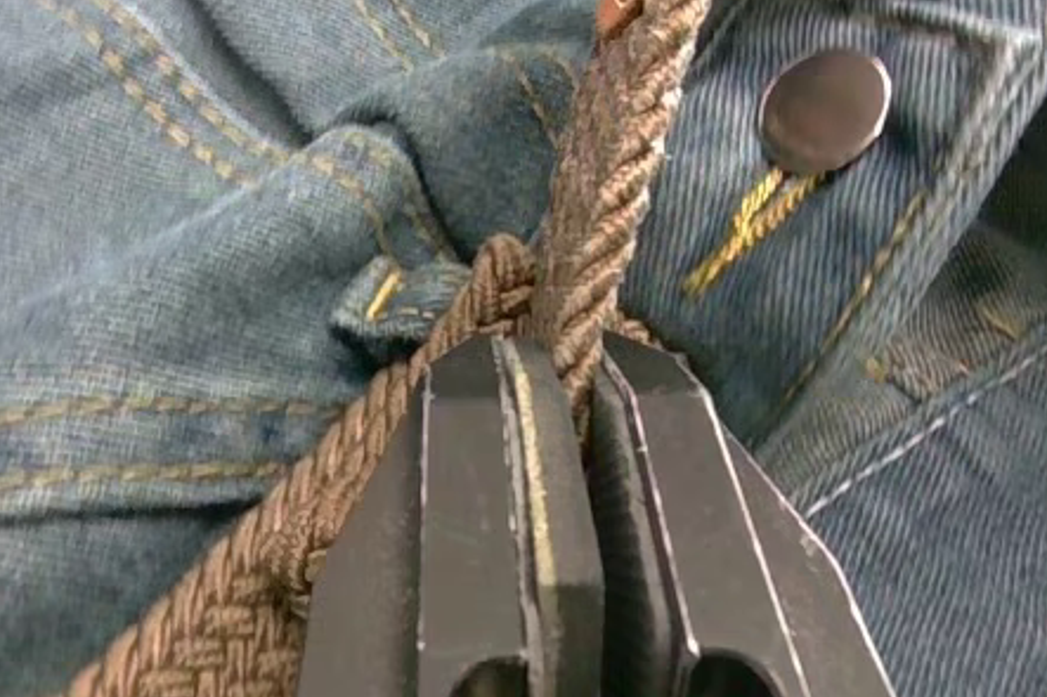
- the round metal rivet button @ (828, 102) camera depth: 104 mm.
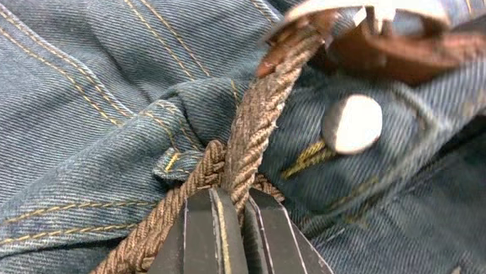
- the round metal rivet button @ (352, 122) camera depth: 91 mm.
